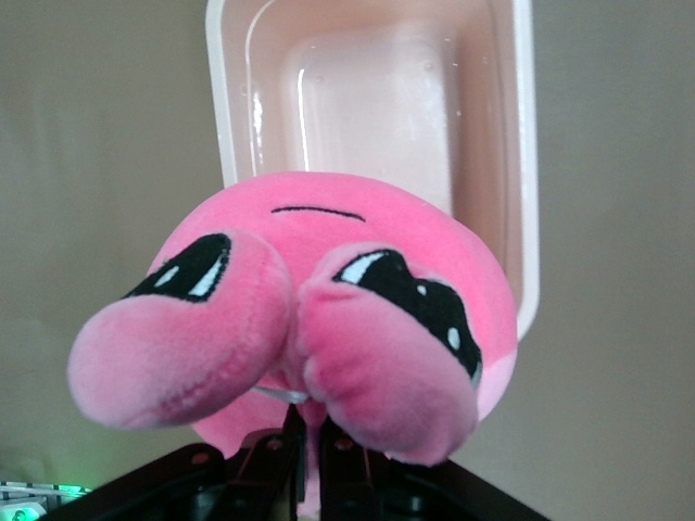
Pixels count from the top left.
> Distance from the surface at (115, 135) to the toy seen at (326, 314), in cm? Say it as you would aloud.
forty-eight centimetres
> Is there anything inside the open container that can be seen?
No, it looks empty
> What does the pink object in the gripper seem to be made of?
Soft plush fabric
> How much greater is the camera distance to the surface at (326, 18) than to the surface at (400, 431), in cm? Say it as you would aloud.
thirty-two centimetres
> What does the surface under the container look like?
A plain greyish-beige surface
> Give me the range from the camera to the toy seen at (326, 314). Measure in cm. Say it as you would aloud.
ten centimetres
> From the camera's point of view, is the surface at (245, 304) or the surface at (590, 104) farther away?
the surface at (590, 104)
